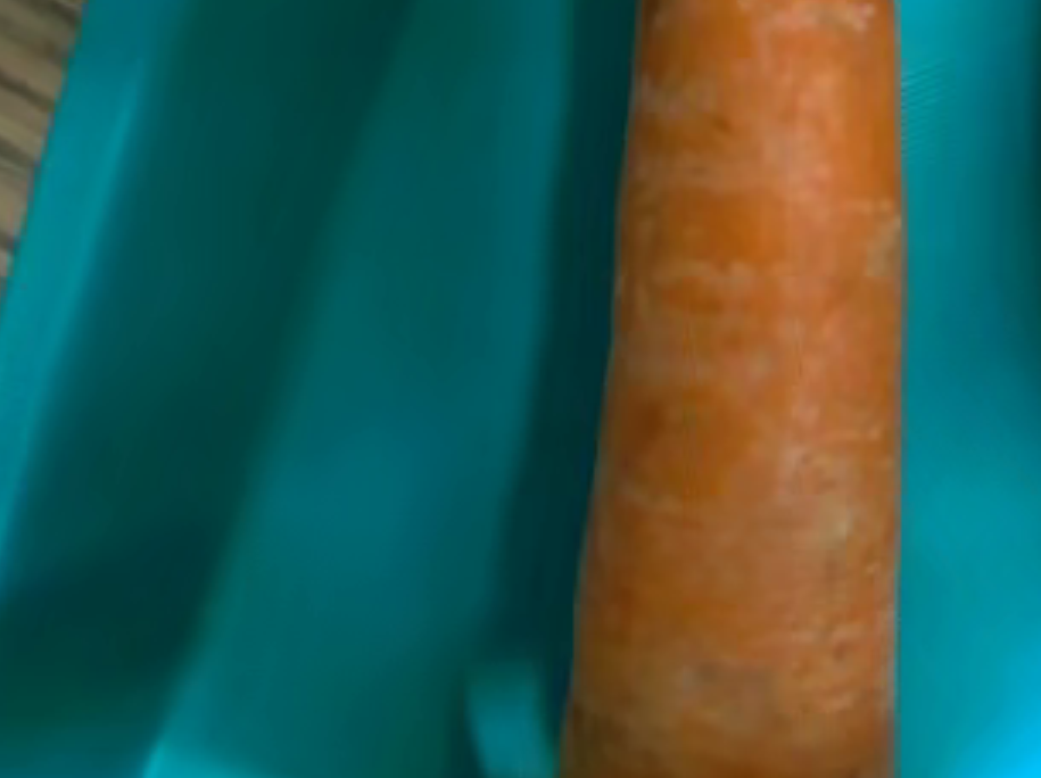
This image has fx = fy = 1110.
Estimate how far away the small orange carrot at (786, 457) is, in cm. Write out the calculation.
True size ≈ 2.1 cm
Edges: (603, 447), (896, 464)
Apparent size = √((896 − 603)² + (464 − 447)²) = 293 px
Distance from the camera = focal length × true size ÷ apparent size = 1110 × 2.1 ÷ 293 = 8.0 cm
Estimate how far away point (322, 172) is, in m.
0.083
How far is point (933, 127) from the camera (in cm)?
8.7
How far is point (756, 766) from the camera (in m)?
0.078
